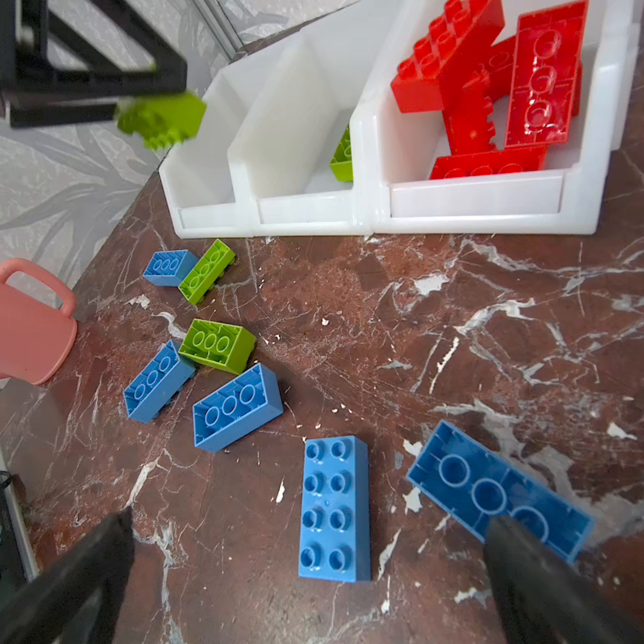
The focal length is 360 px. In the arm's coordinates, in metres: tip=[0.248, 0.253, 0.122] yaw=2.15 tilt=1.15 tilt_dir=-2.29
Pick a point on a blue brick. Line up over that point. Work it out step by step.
Blue brick: at (335, 508)
Where the gripper would land: (423, 559)
Offset right in the picture ≈ -0.036 m
Offset up in the picture ≈ 0.021 m
Picture right, in the arm's axes = (cos(yaw), sin(yaw)) = (cos(2.15), sin(2.15)) = (-0.547, 0.837)
Picture up, in the arm's axes = (-sin(yaw), cos(yaw)) = (-0.837, -0.547)
Move = offset right × picture right + offset up × picture up = -0.036 × (-0.547, 0.837) + 0.021 × (-0.837, -0.547) = (0.002, -0.042) m
Target = tip + move = (0.248, 0.253) + (0.002, -0.042) = (0.250, 0.211) m
Distance to move = √(0.002² + (-0.042)²) = 0.042 m
Lined up to begin with (within 0.02 m)? 0.042 ≥ 0.02, so no
